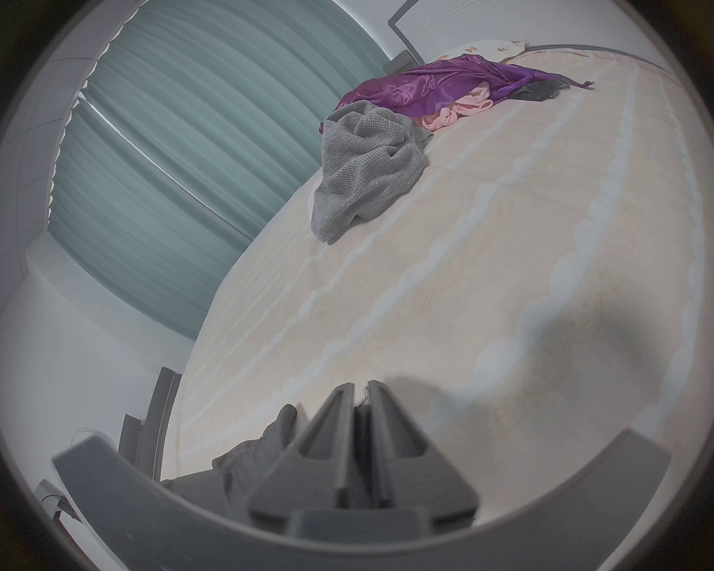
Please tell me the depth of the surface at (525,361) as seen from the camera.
It's about 6.5 centimetres away.
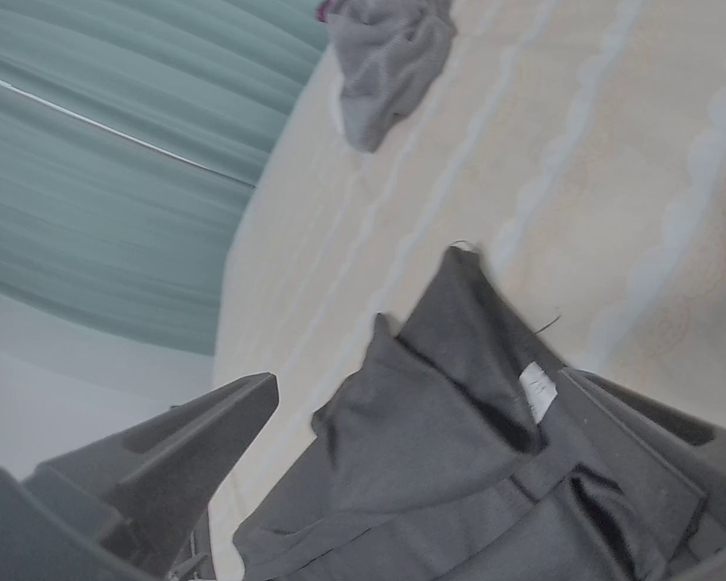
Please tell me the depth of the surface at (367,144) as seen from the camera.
It's about 31.3 centimetres away.
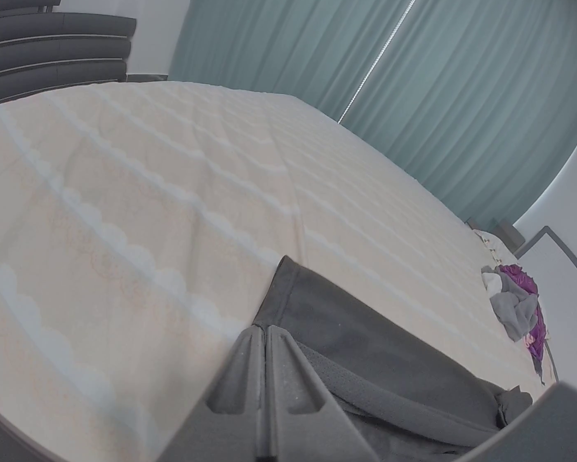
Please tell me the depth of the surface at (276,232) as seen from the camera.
It's about 22.0 centimetres away.
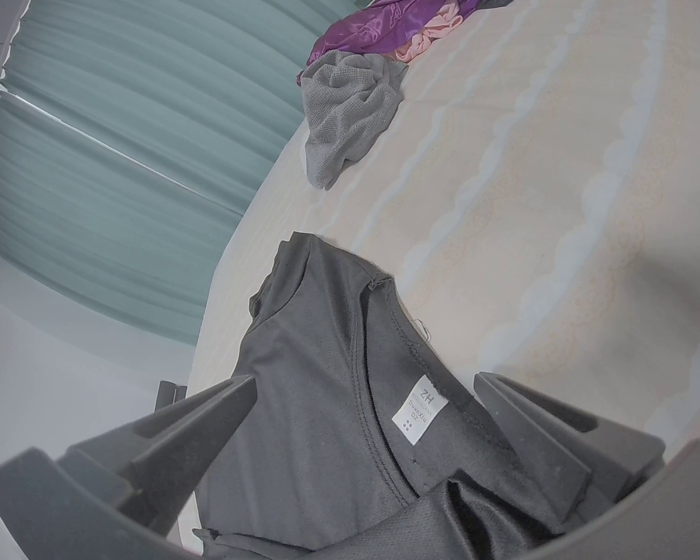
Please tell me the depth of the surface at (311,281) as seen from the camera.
It's about 25.6 centimetres away.
